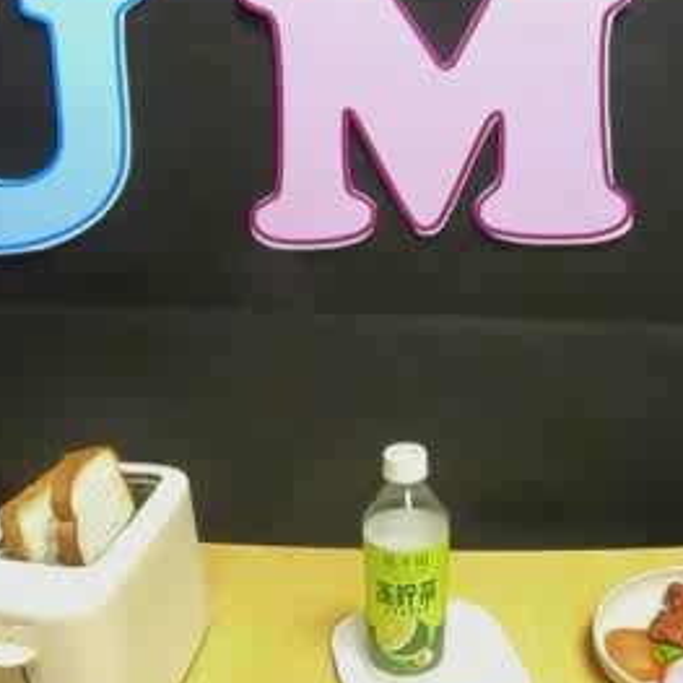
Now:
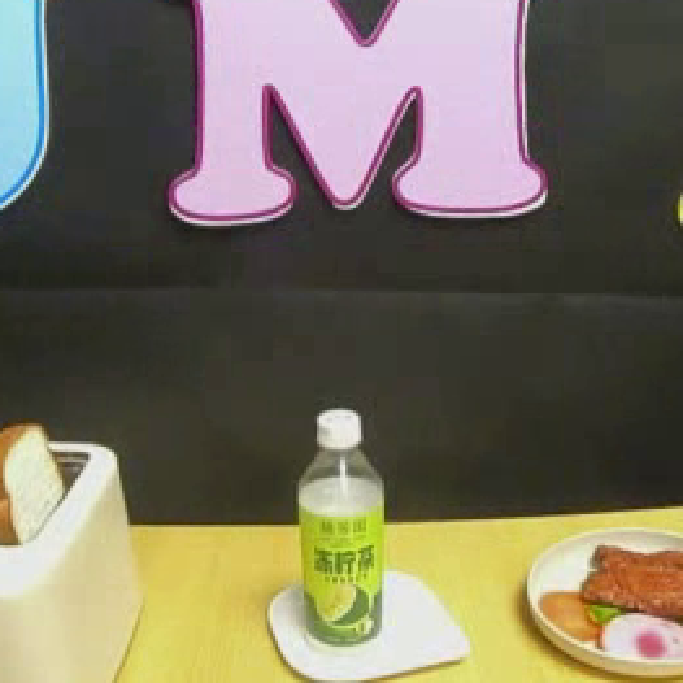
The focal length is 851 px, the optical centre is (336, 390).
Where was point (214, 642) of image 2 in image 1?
[275, 667]
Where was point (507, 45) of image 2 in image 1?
[591, 67]
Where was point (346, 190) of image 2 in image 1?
[428, 215]
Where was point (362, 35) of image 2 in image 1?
[442, 57]
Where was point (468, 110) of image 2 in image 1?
[552, 133]
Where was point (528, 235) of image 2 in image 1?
[613, 261]
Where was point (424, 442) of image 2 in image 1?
[501, 473]
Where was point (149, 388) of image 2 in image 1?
[232, 407]
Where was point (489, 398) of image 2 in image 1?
[572, 427]
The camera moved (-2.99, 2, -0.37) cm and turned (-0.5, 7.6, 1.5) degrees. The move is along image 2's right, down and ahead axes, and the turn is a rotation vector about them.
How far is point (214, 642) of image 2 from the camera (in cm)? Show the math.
In image 1: (275, 667)
Lens distortion: too large to triangulate
Estimated depth ≈ 64.9 cm
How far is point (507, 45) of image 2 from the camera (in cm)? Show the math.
In image 1: (591, 67)
Lens distortion: too large to triangulate
Estimated depth ≈ 72.2 cm
